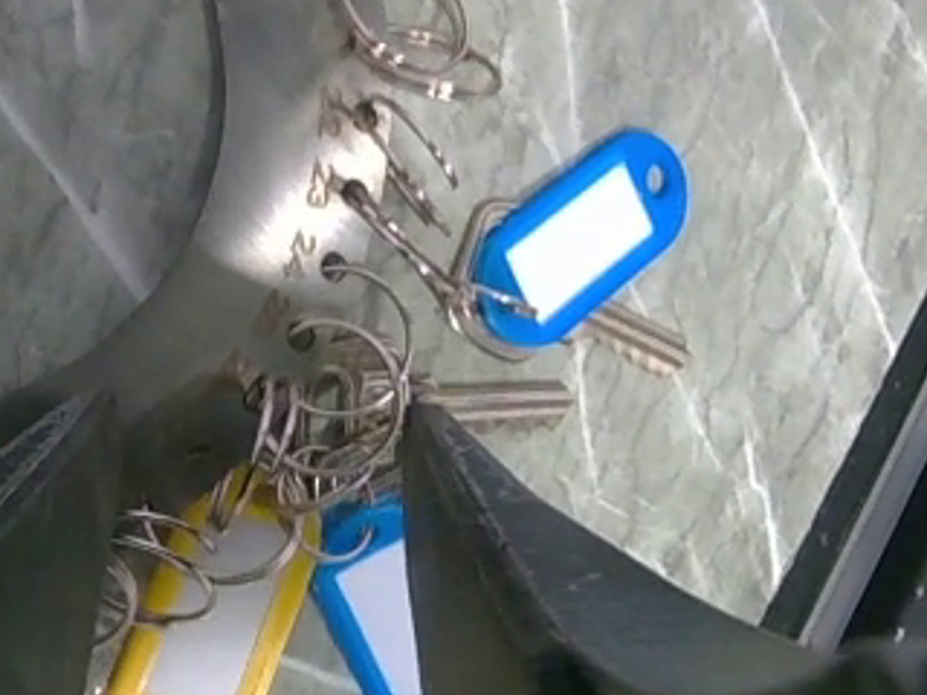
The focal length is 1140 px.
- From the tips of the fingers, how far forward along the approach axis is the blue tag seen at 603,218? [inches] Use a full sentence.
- The axial distance from the jaws to the blue tag seen at 603,218 is 2.0 in.
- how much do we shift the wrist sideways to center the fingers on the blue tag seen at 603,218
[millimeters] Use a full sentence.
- To be in line with the blue tag seen at 603,218, the fingertips should slide 57 mm right.
